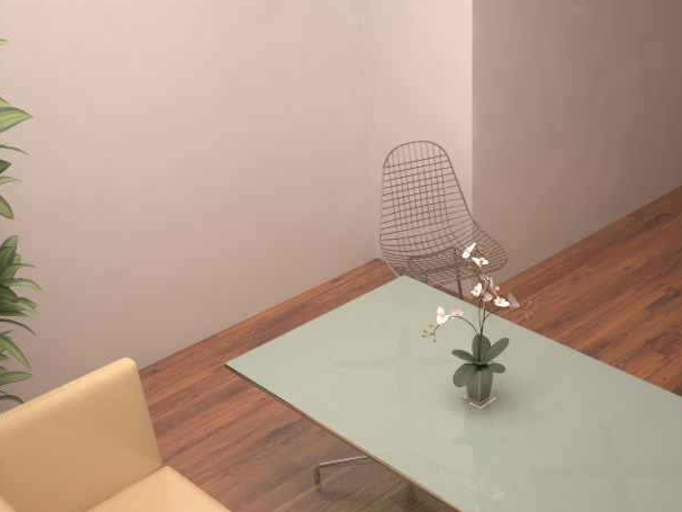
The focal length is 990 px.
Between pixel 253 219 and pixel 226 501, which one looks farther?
pixel 253 219

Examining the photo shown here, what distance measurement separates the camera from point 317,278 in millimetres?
5349

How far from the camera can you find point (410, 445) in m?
3.15

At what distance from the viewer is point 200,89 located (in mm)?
4527

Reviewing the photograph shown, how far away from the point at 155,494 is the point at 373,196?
259 cm

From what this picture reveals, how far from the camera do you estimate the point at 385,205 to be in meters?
5.40

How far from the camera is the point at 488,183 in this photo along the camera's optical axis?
16.2 feet

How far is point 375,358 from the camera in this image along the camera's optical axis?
363 cm

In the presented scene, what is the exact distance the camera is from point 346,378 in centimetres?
352

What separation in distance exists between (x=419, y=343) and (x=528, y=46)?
182 cm

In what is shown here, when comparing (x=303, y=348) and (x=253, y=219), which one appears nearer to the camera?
(x=303, y=348)

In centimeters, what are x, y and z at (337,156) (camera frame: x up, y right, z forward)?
(50, -2, 519)

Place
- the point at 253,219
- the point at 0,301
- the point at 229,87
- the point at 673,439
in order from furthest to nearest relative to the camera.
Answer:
the point at 253,219, the point at 229,87, the point at 0,301, the point at 673,439

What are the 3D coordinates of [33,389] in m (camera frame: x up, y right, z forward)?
(-0.59, -1.35, 4.38)

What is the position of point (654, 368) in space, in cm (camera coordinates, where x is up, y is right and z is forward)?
(-51, 142, 443)

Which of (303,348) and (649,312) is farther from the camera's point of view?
(649,312)

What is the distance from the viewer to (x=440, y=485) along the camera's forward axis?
2957 mm

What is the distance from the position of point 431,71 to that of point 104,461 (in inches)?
98.3

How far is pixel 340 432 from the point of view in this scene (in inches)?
127

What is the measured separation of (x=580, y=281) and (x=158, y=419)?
7.58 feet

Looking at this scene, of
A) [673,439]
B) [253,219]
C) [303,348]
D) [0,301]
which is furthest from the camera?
[253,219]

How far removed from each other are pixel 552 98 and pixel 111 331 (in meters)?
2.43

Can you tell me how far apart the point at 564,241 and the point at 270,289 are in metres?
1.67
